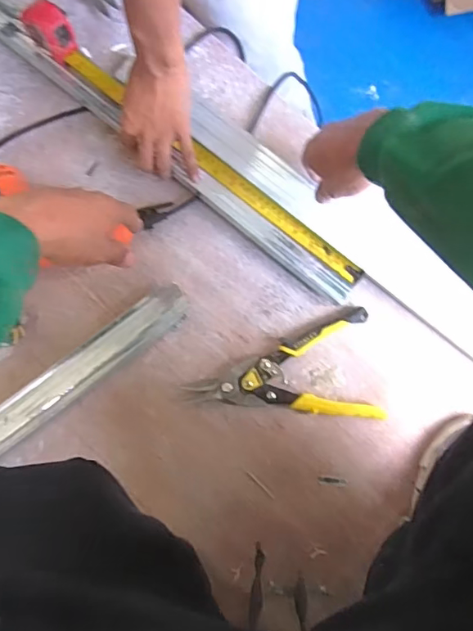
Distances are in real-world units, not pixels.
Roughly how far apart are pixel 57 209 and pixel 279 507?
428 mm

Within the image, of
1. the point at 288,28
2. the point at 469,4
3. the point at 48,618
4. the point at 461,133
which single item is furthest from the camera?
the point at 469,4

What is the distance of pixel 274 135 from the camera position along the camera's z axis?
667mm

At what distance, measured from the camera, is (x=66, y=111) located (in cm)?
68.1

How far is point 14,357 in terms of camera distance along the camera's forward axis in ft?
2.184

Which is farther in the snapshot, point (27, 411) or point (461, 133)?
point (27, 411)

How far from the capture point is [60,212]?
1.361 ft

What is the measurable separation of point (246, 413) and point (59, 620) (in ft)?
1.219

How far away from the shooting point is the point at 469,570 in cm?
26.8

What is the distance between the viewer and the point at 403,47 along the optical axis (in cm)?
134.8

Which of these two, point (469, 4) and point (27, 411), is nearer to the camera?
point (27, 411)

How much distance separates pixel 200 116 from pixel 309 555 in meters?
0.555

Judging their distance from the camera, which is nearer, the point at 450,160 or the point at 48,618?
the point at 48,618

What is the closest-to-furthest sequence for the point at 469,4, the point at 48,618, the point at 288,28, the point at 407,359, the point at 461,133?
1. the point at 48,618
2. the point at 461,133
3. the point at 407,359
4. the point at 288,28
5. the point at 469,4

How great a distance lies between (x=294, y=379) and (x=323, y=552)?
0.205m

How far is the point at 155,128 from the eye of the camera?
0.578 m

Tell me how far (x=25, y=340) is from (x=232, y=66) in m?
0.452

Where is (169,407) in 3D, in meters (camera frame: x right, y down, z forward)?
(-0.083, 0.115, 0.651)

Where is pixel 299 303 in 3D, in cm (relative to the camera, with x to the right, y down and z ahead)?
(8.1, -1.7, 64.6)

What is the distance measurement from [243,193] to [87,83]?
24.6 centimetres

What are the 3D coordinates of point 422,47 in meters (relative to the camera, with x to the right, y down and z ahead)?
(0.515, -0.743, 1.351)

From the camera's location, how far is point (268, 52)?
0.760 meters

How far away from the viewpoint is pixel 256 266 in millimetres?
652
